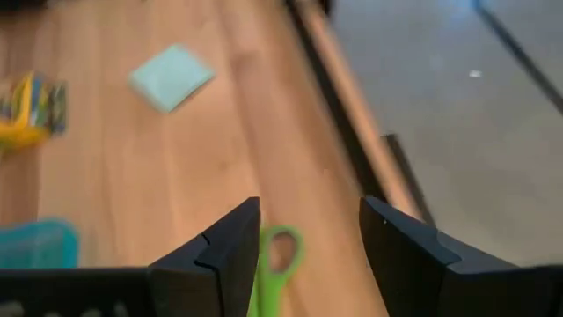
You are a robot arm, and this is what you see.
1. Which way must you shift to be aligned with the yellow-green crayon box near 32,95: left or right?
That's left.
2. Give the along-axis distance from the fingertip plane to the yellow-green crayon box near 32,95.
Still 232 millimeters.
